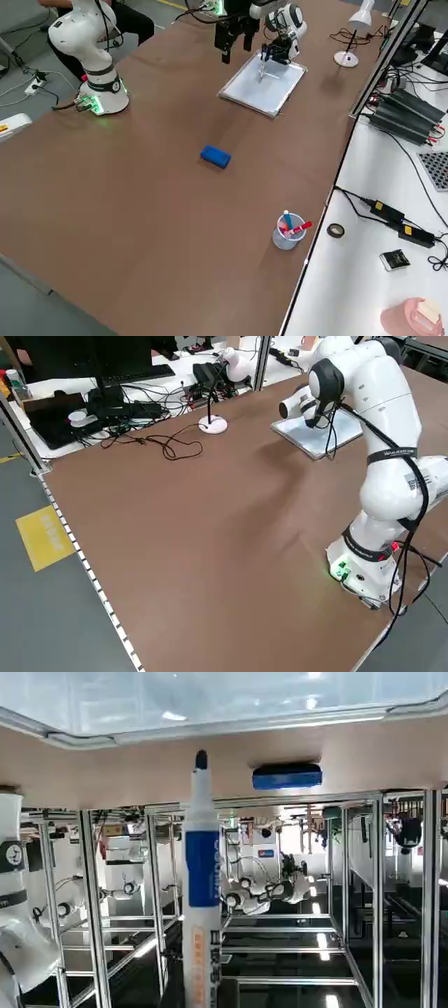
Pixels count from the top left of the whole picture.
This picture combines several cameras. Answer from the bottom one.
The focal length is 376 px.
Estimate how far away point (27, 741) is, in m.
0.33
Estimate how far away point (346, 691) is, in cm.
22.9
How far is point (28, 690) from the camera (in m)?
0.20
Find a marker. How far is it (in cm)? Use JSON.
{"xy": [199, 928], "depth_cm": 13.2}
